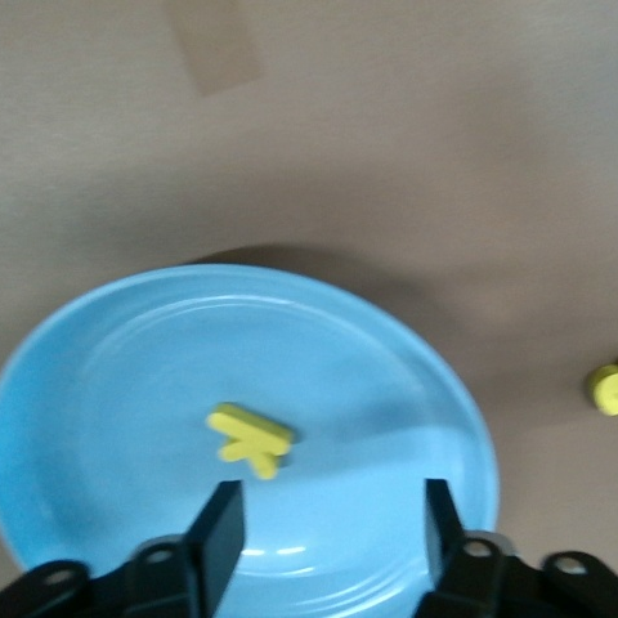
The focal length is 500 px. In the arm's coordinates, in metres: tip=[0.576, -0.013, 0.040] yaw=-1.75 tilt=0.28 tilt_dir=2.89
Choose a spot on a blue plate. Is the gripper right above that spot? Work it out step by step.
Blue plate: at (77, 386)
Going straight down, the gripper lands at: (342, 432)
Offset right in the image ≈ -0.102 m
Offset up in the image ≈ 0.024 m
Image right, in the arm's axes = (cos(yaw), sin(yaw)) = (cos(-1.75), sin(-1.75)) = (-0.178, -0.984)
Image up, in the arm's axes = (-sin(yaw), cos(yaw)) = (0.984, -0.178)
Move = offset right × image right + offset up × image up = -0.102 × (-0.178, -0.984) + 0.024 × (0.984, -0.178) = (0.042, 0.096) m
Goal = tip + move = (0.576, -0.013) + (0.042, 0.096) = (0.618, 0.083) m
Length of the move = √(0.042² + 0.096²) = 0.105 m
Lined up (within 0.02 m)? 0.105 ≥ 0.02, so no
